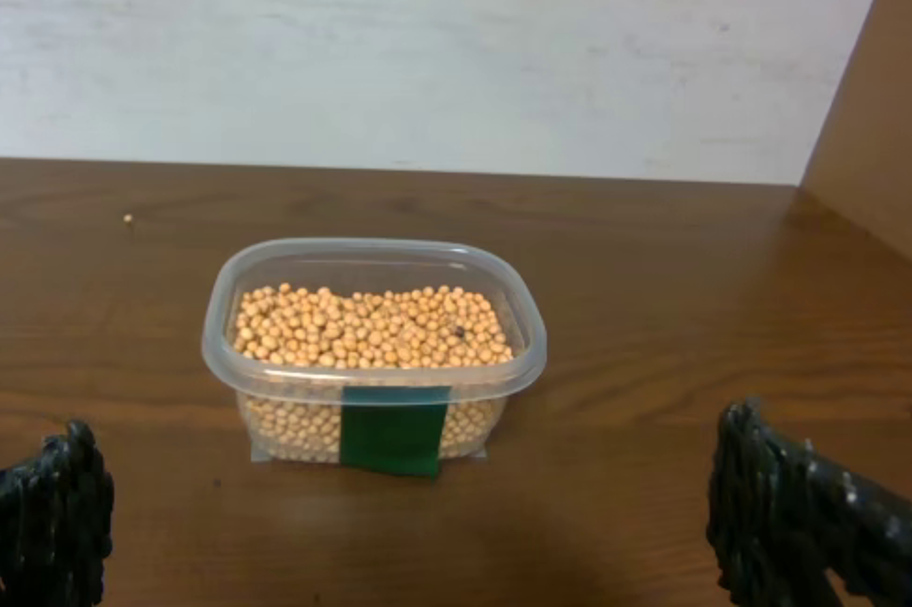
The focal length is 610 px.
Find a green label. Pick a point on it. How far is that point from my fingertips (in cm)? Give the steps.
Where the fingertips would meet: at (393, 490), depth: about 9.5 cm
Green label: at (390, 431), depth: about 26.9 cm
Ahead = object depth - fingertip depth = 26.9 - 9.5 = 17.4 cm
Right of the fingertips: about -0.2 cm
Down from the fingertips: about 3.8 cm
Straight-line distance = sqrt(ahead^2 + right^2 + down^2) = sqrt(17.4^2 + (-0.2)^2 + 3.8^2) = 17.8 cm
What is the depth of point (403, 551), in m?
0.260
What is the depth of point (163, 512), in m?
0.268
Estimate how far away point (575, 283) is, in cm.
46.0
